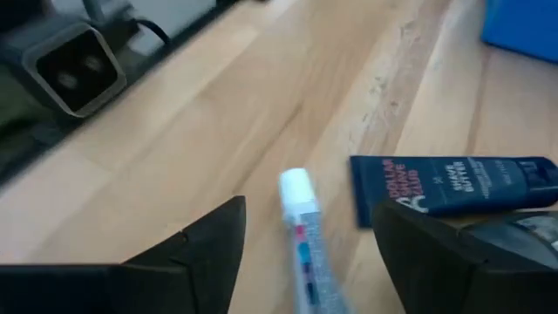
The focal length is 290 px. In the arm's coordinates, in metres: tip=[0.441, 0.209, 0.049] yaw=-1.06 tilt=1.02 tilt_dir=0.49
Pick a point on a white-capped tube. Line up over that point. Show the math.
White-capped tube: at (300, 221)
Where the gripper would land: (303, 231)
Error right in the image ≈ -0.001 m
Error up in the image ≈ 0.004 m
Image right, in the arm's axes = (cos(yaw), sin(yaw)) = (cos(-1.06), sin(-1.06)) = (0.489, -0.872)
Image up, in the arm's axes = (-sin(yaw), cos(yaw)) = (0.872, 0.489)
Move = error right × image right + error up × image up = -0.001 × (0.489, -0.872) + 0.004 × (0.872, 0.489) = (0.003, 0.003) m
New position = tip + move = (0.441, 0.209) + (0.003, 0.003) = (0.444, 0.212) m
Distance to move = √(0.003² + 0.003²) = 0.004 m
Lined up already (within 0.02 m)? 0.004 < 0.02, so yes
